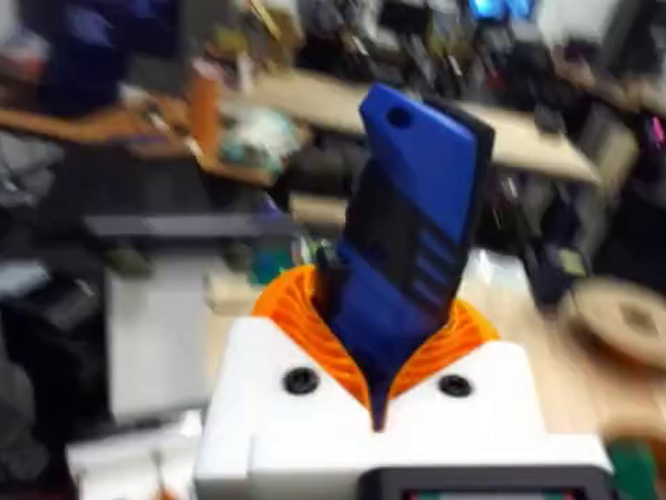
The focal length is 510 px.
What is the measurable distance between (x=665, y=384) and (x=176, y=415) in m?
0.720

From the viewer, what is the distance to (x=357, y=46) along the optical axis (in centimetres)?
315.8

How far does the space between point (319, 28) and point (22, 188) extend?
208.6 cm

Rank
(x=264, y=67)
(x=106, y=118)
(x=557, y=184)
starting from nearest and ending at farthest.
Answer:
(x=106, y=118)
(x=557, y=184)
(x=264, y=67)

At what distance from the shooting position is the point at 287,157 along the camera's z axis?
165.4 centimetres

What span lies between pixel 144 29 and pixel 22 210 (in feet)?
4.001

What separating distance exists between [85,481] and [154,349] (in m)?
0.078

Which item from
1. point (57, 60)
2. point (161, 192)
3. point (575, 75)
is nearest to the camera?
point (161, 192)

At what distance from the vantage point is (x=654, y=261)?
1.666 m

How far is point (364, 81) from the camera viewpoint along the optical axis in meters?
3.041

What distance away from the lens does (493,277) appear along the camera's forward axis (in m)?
1.011

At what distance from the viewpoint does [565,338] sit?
0.795 meters

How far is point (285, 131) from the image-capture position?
5.523ft

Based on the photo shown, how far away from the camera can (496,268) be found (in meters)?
1.045

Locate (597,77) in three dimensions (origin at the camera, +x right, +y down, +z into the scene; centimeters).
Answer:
(279.4, -183.0, 518.8)

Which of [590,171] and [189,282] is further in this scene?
[590,171]

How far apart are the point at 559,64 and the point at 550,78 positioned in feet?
0.615

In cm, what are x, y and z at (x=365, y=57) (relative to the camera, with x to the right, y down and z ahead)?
(20.1, -117.6, 308.0)

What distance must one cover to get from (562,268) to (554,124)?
191.3cm

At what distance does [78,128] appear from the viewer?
1.599m

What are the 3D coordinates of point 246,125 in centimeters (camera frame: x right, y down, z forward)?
(-27.3, -39.4, 162.0)

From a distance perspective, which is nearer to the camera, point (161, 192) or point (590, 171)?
point (161, 192)

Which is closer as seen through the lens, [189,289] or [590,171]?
[189,289]
